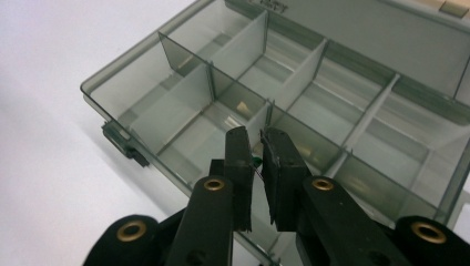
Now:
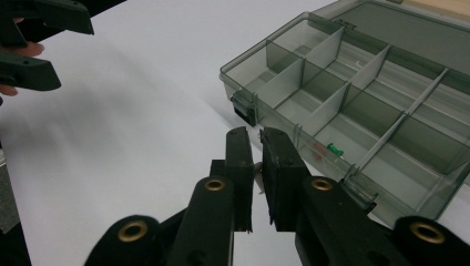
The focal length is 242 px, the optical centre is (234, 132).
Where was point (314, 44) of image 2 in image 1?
[236, 33]
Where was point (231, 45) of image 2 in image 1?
[126, 36]
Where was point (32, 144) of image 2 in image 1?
out of view
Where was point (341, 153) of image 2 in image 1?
hidden
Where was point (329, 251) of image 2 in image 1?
on the gripper
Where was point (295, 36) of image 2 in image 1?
[208, 22]
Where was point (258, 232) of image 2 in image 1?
out of view
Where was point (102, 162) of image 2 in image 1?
out of view
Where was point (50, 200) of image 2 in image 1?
out of view
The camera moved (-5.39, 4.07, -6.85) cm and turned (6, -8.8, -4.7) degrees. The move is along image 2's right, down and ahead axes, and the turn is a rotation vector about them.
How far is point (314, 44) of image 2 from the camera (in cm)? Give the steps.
Match in image 1: (236, 33)
Lens distortion: small
Corrected for the turn = (236, 33) rotated by (-6, 8.8, 4.7) degrees = (280, 62)
Parallax in x = 280 - 314 = -34 px
Pixels from centre = 280 - 234 = 46 px
Depth = (focal length * move right - pixels from centre * move ahead) / parallax = (242 * (-5.39) - 46 * (-6.85)) / (-34) = (-1304.38 - (-315.1)) / (-34) = -989.28 / (-34) = 29.1 cm
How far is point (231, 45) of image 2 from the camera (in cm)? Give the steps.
Match in image 1: (126, 36)
Lens distortion: small
Corrected for the turn = (126, 36) rotated by (-6, 8.8, 4.7) degrees = (177, 62)
Parallax in x = 177 - 231 = -54 px
Pixels from centre = 177 - 234 = -57 px
Depth = (focal length * move right - pixels from centre * move ahead) / parallax = (242 * (-5.39) - (-57) * (-6.85)) / (-54) = (-1304.38 - 390.45) / (-54) = -1694.83 / (-54) = 31.4 cm
